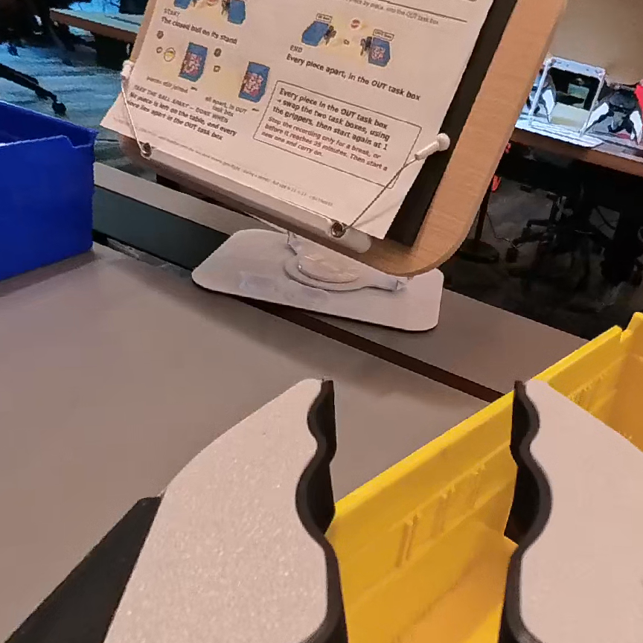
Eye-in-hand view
estimated depth of the point at (94,94):
4.622 metres
dist the point at (242,602) to the point at (564,633):
0.040 metres
viewer distance to the point at (618,295):
2.545 metres
depth at the point at (242,602):
0.073 metres
the point at (250,21) distance from viewpoint:
0.516 metres
less depth (the point at (564,633) vs the point at (411,362)):
the point at (564,633)
real distance the point at (618,295) to the point at (411,362):
2.424 metres
